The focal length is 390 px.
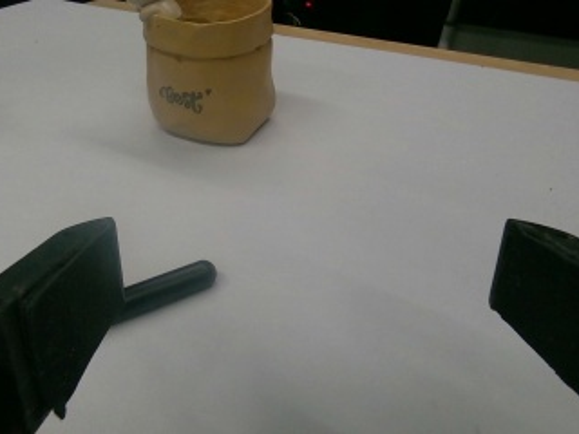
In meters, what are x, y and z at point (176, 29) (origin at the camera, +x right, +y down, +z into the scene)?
(-0.061, -0.101, 0.209)

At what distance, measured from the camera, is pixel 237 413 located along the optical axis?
0.428ft

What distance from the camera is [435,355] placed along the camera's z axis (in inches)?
5.77

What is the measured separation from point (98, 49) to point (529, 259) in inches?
17.33

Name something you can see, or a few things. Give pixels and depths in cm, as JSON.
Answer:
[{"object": "tan pouch", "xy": [210, 76], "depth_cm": 22.1}]

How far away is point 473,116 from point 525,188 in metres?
0.09

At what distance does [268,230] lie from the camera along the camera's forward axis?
19.6 centimetres

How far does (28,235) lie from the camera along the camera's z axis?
19.3 cm

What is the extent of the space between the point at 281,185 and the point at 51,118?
19.3cm

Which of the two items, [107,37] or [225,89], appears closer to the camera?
[225,89]

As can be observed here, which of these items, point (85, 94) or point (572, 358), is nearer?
point (572, 358)

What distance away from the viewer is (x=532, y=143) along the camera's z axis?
0.849 feet

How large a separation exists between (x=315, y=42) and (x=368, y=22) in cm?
134.2

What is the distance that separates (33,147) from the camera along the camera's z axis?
0.838 feet

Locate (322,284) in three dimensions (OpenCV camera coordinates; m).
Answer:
(0.014, 0.029, 0.171)

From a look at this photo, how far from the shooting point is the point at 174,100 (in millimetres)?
238

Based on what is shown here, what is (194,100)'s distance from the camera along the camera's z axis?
0.761 ft

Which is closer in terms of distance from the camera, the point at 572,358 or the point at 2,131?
the point at 572,358
